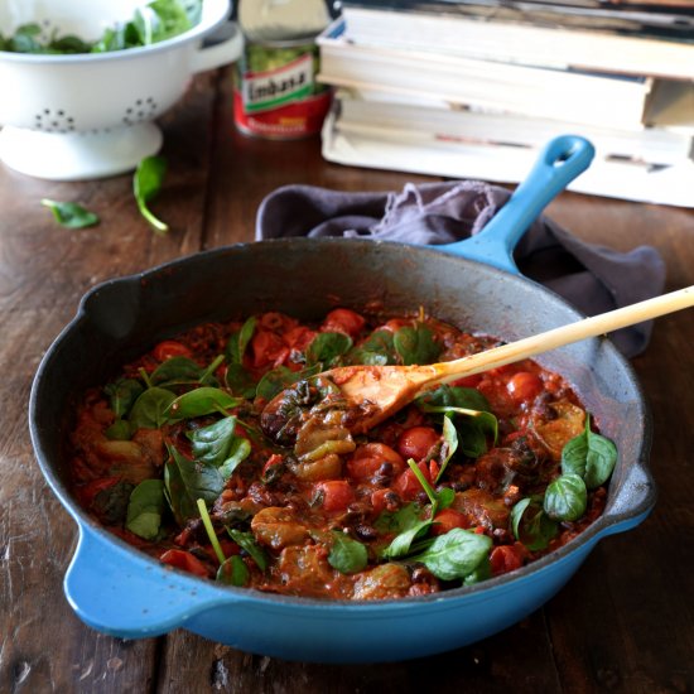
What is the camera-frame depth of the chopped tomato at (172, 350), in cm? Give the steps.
Edges: (153, 353), (189, 349)
Actual span parallel to the image plane ≈ 1.9 cm
Span in pixels = sqrt((189 - 153)^2 + (353 - 349)^2) = 36 px
Focal length ≈ 1560 px
Depth = focal length * actual span / span in pixels = 1560 * 1.9 / 36 = 82.3 cm
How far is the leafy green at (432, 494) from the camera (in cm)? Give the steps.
Edges: (409, 458), (435, 516)
Actual span parallel to the image plane ≈ 2.8 cm
Span in pixels = sqrt((435 - 409)^2 + (516 - 458)^2) = 64 px
Depth = focal length * actual span / span in pixels = 1560 * 2.8 / 64 = 68.2 cm
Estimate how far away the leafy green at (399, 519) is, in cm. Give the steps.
Edges: (376, 527), (424, 510)
Actual span parallel to the image plane ≈ 2.3 cm
Span in pixels = sqrt((424 - 376)^2 + (527 - 510)^2) = 51 px
Depth = focal length * actual span / span in pixels = 1560 * 2.3 / 51 = 70.4 cm
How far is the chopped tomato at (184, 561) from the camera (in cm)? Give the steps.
Edges: (159, 557), (209, 575)
Actual span parallel to the image plane ≈ 2.2 cm
Span in pixels = sqrt((209 - 159)^2 + (575 - 557)^2) = 53 px
Depth = focal length * actual span / span in pixels = 1560 * 2.2 / 53 = 64.8 cm
